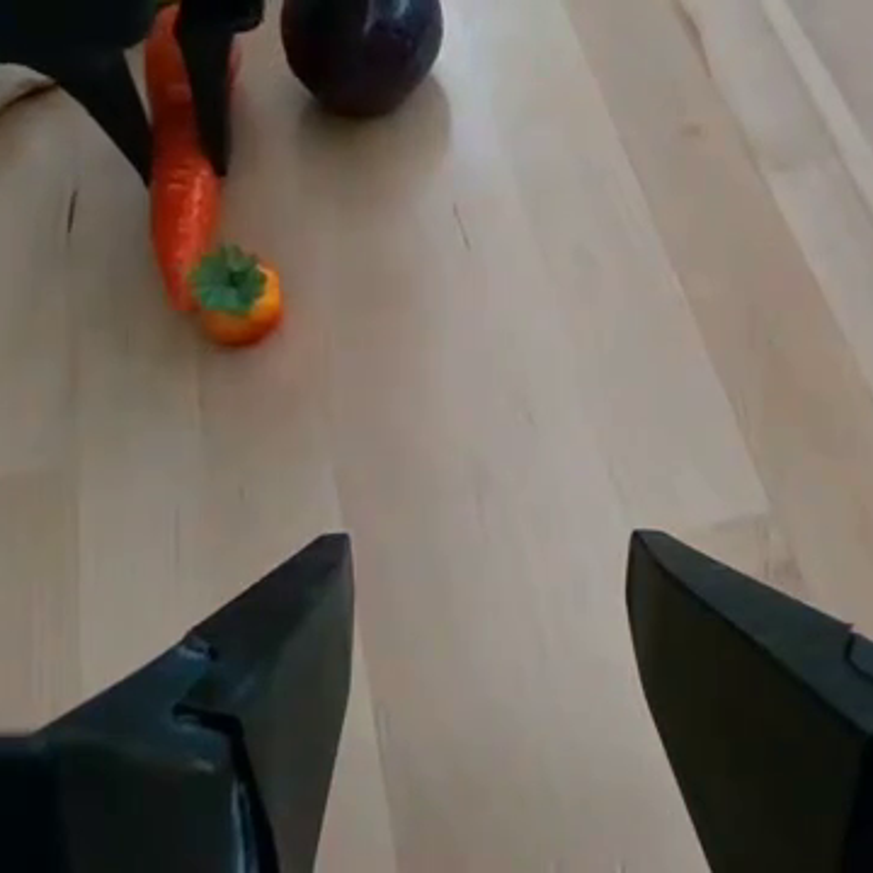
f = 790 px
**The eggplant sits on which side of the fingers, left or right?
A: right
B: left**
B

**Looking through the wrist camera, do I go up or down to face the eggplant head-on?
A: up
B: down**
A

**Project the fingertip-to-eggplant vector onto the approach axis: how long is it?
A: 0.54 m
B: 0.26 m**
B

